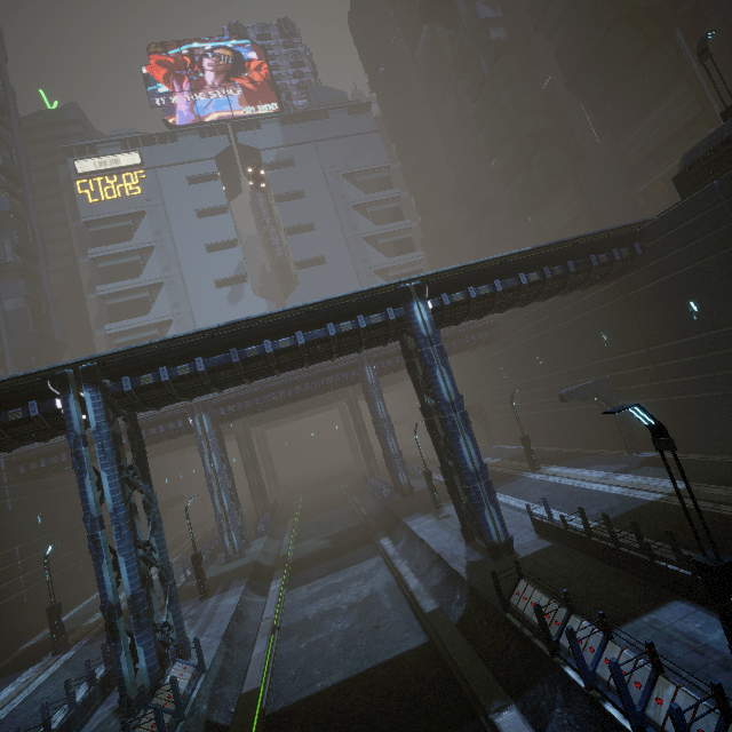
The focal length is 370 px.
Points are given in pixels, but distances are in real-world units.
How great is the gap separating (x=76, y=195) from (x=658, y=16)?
71.3m

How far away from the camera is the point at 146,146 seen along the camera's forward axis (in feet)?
191

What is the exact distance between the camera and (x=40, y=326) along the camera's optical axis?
4794 cm

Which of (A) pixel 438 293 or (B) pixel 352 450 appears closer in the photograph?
(A) pixel 438 293

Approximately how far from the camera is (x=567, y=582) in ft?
38.8

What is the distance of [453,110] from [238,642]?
222 feet

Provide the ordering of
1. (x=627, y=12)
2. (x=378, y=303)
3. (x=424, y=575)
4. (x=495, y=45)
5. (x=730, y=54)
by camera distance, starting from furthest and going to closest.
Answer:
(x=495, y=45)
(x=627, y=12)
(x=730, y=54)
(x=424, y=575)
(x=378, y=303)

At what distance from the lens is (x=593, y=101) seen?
32406 millimetres

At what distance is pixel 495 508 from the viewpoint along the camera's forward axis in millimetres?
14984

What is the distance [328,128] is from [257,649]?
71766mm

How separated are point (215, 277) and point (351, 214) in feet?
79.6

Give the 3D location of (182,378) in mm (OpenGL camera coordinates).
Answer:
(-7230, -473, -14414)

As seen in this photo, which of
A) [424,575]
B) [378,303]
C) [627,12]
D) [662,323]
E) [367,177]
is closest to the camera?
[378,303]

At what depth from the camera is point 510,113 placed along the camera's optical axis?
1581 inches

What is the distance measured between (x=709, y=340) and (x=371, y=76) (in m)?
79.4

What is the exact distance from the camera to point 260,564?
25297 millimetres

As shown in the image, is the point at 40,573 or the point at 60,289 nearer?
the point at 40,573

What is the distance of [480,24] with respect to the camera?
41.1 m

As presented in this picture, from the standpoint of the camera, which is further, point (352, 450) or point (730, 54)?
point (352, 450)

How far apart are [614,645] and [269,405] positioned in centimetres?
2549

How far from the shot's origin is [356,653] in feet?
44.2

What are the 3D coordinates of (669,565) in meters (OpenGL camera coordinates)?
(8.21, -5.40, -9.90)

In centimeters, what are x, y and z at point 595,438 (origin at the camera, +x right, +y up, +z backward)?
(1624, -514, -2592)
